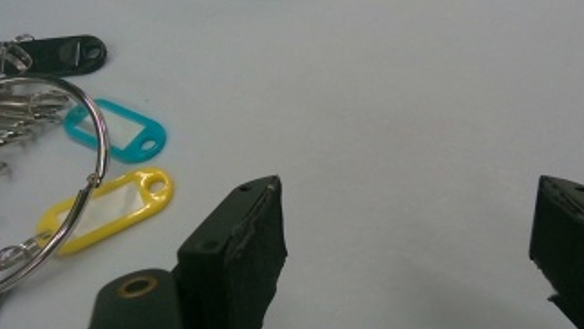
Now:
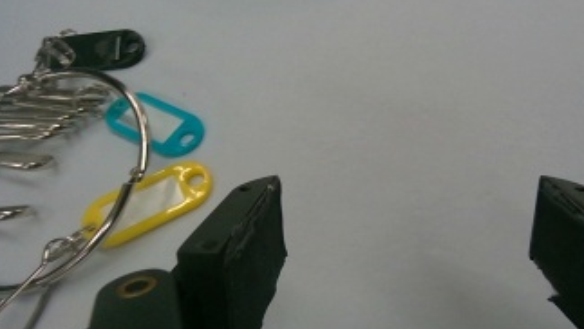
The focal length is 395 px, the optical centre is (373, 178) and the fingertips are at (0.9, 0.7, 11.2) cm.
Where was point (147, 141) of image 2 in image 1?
[106, 148]
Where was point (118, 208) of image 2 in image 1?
[74, 215]
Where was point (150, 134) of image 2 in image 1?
[109, 140]
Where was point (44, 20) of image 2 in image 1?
out of view
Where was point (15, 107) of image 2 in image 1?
out of view
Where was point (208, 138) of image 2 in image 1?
[171, 144]
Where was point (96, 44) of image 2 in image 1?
[56, 49]
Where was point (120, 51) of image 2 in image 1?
[80, 57]
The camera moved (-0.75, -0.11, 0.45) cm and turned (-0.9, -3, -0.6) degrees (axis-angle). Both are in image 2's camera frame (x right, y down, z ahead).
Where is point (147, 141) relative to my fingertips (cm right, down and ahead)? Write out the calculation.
In image 1: (106, 148)
Lens distortion: small
Without the rotation = (106, 148) rotated by (0.9, 3, 0.6) degrees = (135, 140)
Shift in x = 135 - 147 = -12 px
Pixels from centre = 135 - 373 = -238 px
Depth = (focal length * move right - pixels from centre * move ahead) / shift = (395 * (-0.75) - (-238) * 0.45) / (-12) = (-296.25 - (-107.1)) / (-12) = -189.15 / (-12) = 15.8 cm
Right of the camera = (x - centre x) * depth / focal length = (147 - 373) * 15.8 / 395 = -9.0 cm
Down from the camera = (y - centre y) * depth / focal length = (141 - 178) * 15.8 / 395 = -1.5 cm
From the fingertips = (right, down, depth) - fingertips = (-9.0, -1.5, 15.8) - (0.9, 0.7, 11.2) = (-9.9, -2.2, 4.6) cm
Between the fingers? no
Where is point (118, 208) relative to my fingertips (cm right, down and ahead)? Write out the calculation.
In image 1: (74, 215)
Lens distortion: small
Without the rotation = (74, 215) rotated by (0.9, 3, 0.6) degrees = (105, 205)
Shift in x = 105 - 118 = -13 px
Pixels from centre = 105 - 373 = -268 px
Depth = (focal length * move right - pixels from centre * move ahead) / shift = (395 * (-0.75) - (-268) * 0.45) / (-13) = (-296.25 - (-120.6)) / (-13) = -175.65 / (-13) = 13.5 cm
Right of the camera = (x - centre x) * depth / focal length = (118 - 373) * 13.5 / 395 = -8.7 cm
Down from the camera = (y - centre y) * depth / focal length = (208 - 178) * 13.5 / 395 = 1.0 cm
From the fingertips = (right, down, depth) - fingertips = (-8.7, 1.0, 13.5) - (0.9, 0.7, 11.2) = (-9.6, 0.3, 2.3) cm
Between the fingers? no
